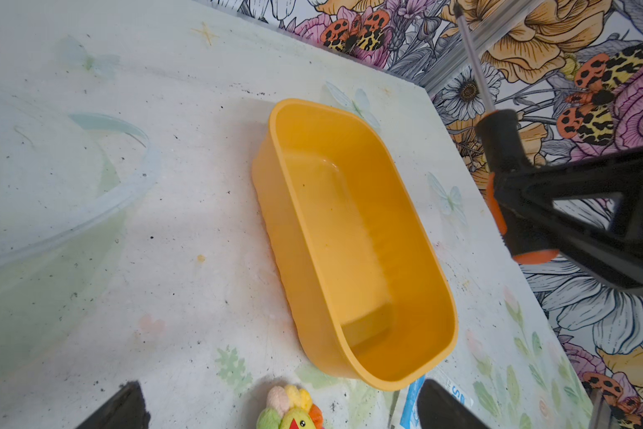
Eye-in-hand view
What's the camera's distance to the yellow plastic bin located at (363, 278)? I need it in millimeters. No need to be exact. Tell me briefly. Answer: 323 millimeters.
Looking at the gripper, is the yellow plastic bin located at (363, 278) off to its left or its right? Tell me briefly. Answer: Confirmed: right.
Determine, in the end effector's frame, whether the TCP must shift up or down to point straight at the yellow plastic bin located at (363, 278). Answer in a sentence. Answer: You'd move down.
